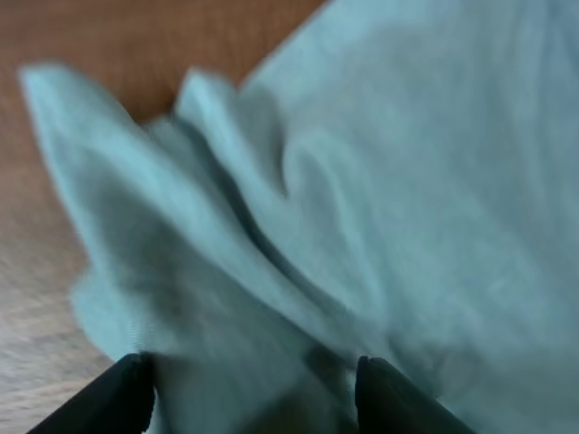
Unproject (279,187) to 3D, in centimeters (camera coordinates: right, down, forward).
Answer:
(-0.3, -0.8, 11.4)

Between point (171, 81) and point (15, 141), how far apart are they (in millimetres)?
56

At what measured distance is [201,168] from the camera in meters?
0.12

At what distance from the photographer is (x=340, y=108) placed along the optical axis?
0.12 meters

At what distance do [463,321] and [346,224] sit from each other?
3.7 centimetres

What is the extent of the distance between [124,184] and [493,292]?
96 mm

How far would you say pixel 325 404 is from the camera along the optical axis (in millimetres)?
110

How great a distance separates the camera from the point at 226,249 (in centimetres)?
11.1

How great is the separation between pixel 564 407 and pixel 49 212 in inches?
5.89

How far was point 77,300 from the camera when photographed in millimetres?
120

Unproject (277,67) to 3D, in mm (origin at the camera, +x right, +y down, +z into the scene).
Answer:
(-4, -44, 130)

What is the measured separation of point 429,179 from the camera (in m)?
0.11

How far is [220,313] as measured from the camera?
0.360 feet

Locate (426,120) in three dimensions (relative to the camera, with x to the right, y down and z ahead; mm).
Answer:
(35, -25, 116)

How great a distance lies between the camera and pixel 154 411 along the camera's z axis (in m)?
0.10

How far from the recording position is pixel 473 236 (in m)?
0.11

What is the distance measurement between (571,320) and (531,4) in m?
0.08
